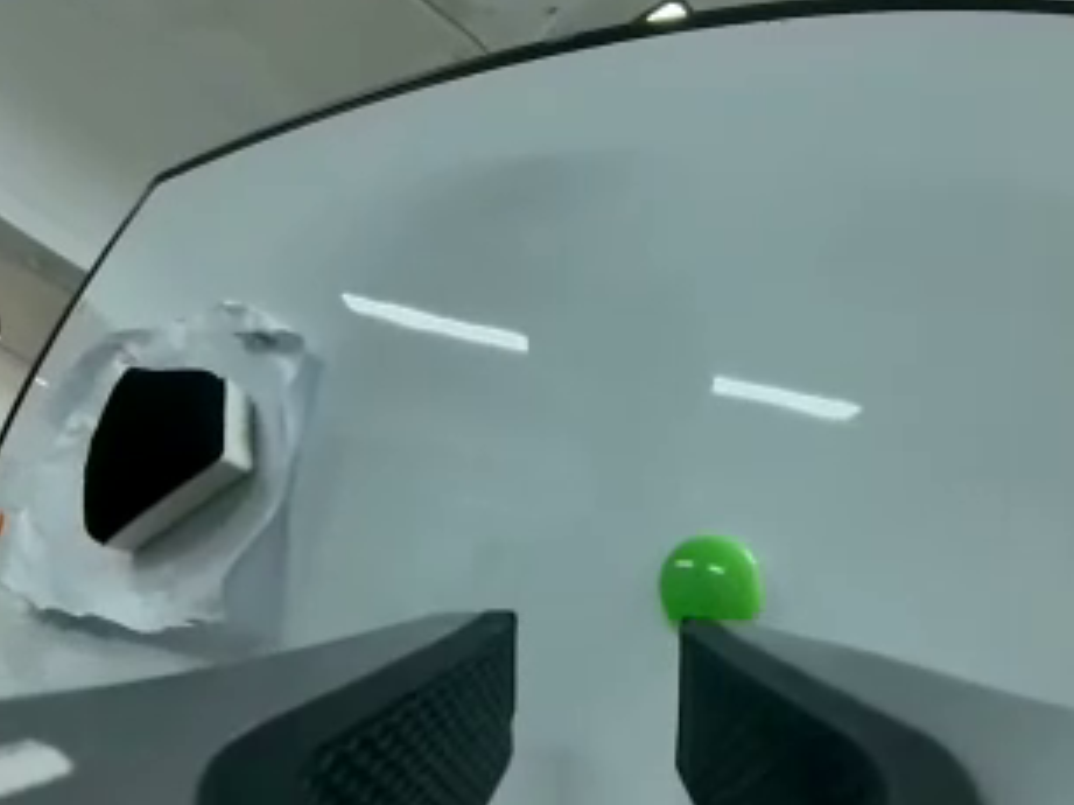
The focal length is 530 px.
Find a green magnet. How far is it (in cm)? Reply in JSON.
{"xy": [711, 582], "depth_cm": 14.7}
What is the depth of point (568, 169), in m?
0.27
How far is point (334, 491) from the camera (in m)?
0.21
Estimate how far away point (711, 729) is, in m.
0.09
